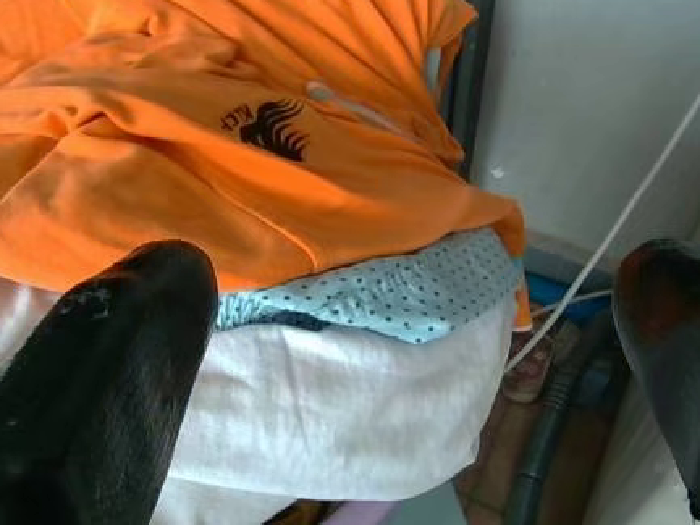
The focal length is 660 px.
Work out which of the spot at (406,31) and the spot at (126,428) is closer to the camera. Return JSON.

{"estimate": "spot at (126,428)"}

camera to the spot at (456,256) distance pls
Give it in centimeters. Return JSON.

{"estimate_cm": 26.7}

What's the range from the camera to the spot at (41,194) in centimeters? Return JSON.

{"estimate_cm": 20.8}

